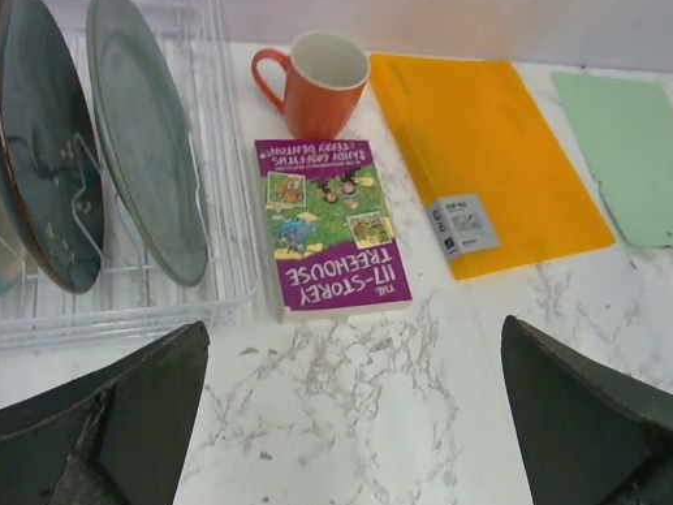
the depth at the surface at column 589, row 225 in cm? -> approximately 62.8 cm
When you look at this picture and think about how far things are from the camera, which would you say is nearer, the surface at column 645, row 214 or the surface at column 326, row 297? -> the surface at column 326, row 297
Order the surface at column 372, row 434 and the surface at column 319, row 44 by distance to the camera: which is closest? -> the surface at column 372, row 434
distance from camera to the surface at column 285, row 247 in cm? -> approximately 48.9 cm
